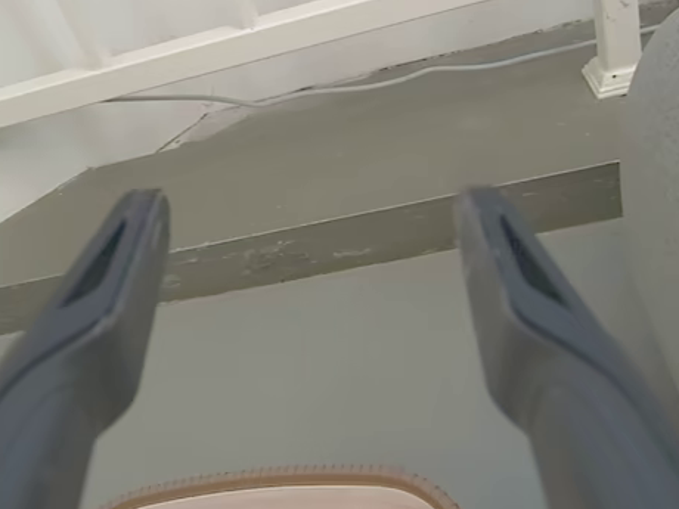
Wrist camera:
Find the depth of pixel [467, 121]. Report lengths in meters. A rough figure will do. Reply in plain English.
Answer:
Roughly 0.87 metres from the viewpoint.
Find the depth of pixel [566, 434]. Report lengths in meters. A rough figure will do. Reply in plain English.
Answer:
Roughly 0.08 metres from the viewpoint.
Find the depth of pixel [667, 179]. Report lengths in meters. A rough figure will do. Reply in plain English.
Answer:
Roughly 0.42 metres from the viewpoint.
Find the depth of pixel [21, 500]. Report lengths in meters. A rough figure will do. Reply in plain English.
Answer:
Roughly 0.07 metres from the viewpoint.
